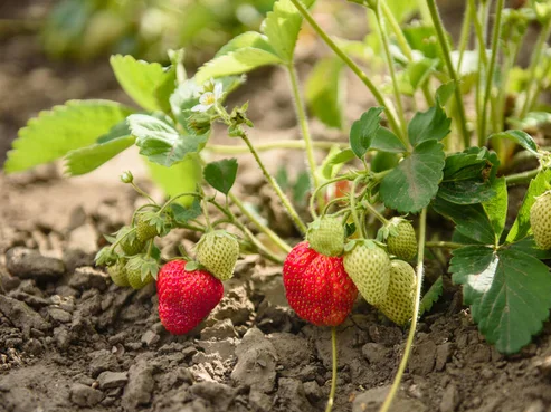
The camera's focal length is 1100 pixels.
I'm curious how long the unripe green strawberry near (369, 270) is. I need it in meters. No need to be exact.
0.03 meters.
What distance is the red strawberry near (317, 286) from the camera at? I need it in meters. No need to be exact.
It's 0.47 meters away.
Where along the depth axis is the cluster of strawberries near (351, 272), counting from the camera? I need it in meters. No need to be exact.
I'd say 0.46 meters.
To grasp the cluster of strawberries near (351, 272), what opening width is needed? I need it in meters. No need to be exact.
About 0.05 meters, judging by the image.
length the green leaf near (63, 132) please
I need it in meters. No need to be exact.
Best guess, 0.07 meters.
For my depth test, please say which of the unripe green strawberry near (369, 270) and the green stem near (272, 146) is the farther object.
Looks like the green stem.
Could a parallel gripper set to 0.04 meters close around the unripe green strawberry near (369, 270)? Return a boolean.
true
What's the grasp width for the red strawberry near (317, 286)? I need it in meters. No need to be exact.
roughly 0.03 meters
